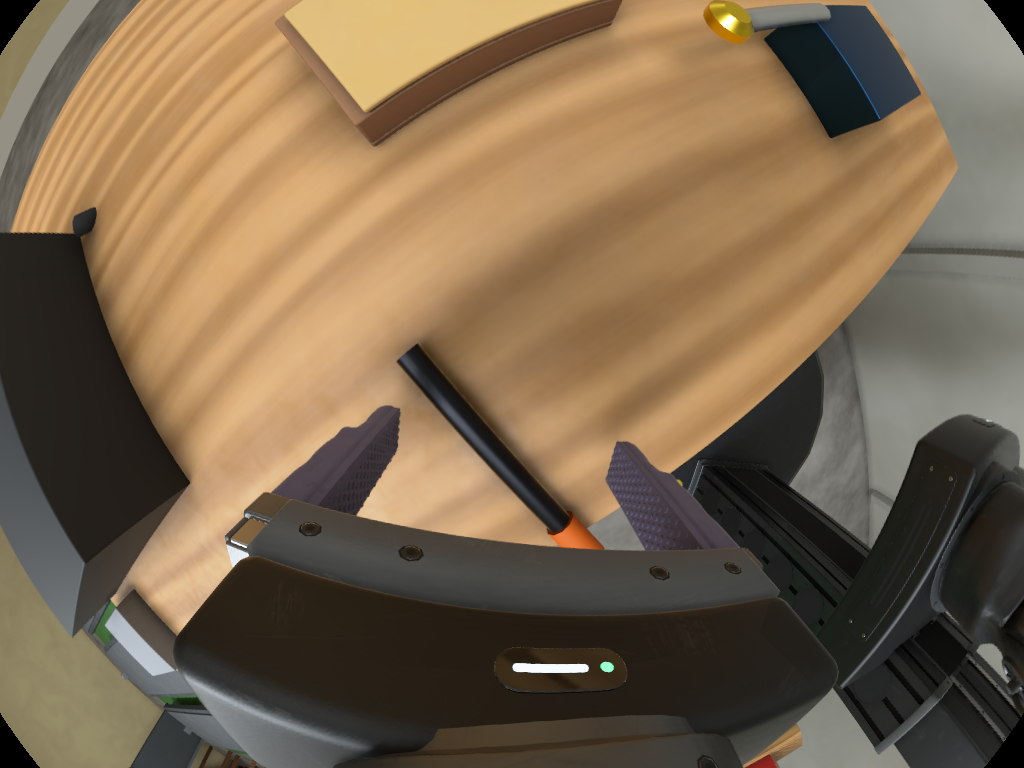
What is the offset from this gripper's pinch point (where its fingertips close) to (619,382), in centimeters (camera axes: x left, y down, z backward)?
(-6.6, -3.3, -2.7)

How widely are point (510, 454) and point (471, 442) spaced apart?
2.4 centimetres

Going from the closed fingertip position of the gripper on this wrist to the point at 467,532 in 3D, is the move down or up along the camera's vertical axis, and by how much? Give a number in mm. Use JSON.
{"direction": "down", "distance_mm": 67}

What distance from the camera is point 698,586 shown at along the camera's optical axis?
0.200 ft

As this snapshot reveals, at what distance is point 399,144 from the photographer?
17.4cm

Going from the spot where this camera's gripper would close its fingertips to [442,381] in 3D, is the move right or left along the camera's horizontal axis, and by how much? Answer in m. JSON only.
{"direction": "left", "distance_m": 0.035}

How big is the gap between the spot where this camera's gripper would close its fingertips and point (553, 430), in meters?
0.042

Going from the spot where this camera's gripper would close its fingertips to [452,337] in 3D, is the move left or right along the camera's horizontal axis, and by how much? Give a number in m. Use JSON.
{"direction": "left", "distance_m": 0.031}

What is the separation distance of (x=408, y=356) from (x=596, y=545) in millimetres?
167

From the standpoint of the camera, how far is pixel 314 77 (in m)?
0.157

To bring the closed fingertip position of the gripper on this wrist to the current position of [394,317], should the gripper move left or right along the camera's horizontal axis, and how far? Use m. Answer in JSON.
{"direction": "left", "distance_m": 0.064}

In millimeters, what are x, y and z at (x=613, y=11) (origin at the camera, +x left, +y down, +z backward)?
(-63, -232, -137)

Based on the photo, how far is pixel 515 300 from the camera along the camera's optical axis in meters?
0.198

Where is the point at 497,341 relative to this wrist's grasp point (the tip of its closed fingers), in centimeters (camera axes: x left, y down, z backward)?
(0.6, -5.6, -2.0)

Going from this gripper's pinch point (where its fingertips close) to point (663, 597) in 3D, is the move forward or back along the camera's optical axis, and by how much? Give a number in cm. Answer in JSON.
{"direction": "back", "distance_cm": 12.5}

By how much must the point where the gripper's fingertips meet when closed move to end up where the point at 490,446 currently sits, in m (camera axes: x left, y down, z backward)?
(0.009, 0.002, -0.017)

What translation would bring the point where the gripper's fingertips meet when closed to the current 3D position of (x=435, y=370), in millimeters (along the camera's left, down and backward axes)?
(38, -39, -10)

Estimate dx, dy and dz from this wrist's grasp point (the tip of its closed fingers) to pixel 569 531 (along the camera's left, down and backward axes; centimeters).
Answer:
(-3.8, 5.9, -3.0)

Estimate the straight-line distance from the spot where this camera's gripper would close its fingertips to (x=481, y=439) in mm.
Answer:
21
